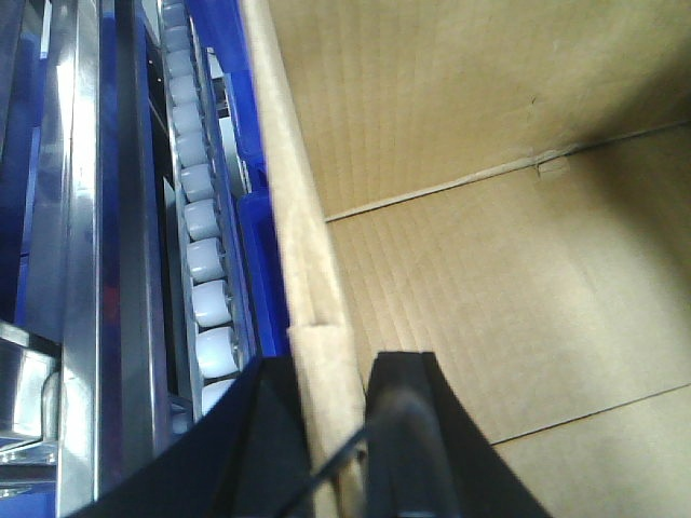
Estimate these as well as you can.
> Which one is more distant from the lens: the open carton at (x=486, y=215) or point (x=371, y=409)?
the open carton at (x=486, y=215)
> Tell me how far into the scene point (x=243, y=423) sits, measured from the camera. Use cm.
8.9 cm
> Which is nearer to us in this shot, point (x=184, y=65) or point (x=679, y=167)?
point (x=679, y=167)
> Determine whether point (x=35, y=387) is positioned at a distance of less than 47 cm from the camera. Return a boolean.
true
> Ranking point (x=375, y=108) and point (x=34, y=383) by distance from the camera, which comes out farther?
point (x=34, y=383)
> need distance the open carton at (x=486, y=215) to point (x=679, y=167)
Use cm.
12.4 cm
